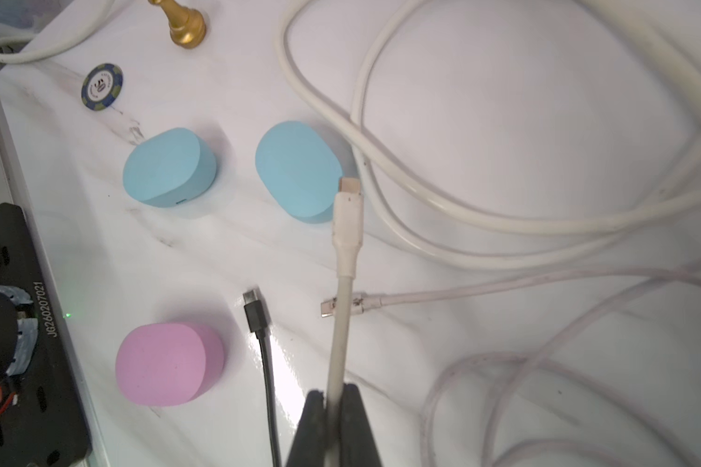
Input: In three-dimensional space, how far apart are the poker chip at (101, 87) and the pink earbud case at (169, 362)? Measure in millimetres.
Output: 224mm
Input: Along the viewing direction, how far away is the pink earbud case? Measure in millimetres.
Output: 168mm
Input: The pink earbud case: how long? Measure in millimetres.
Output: 61mm
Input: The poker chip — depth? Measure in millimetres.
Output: 259mm
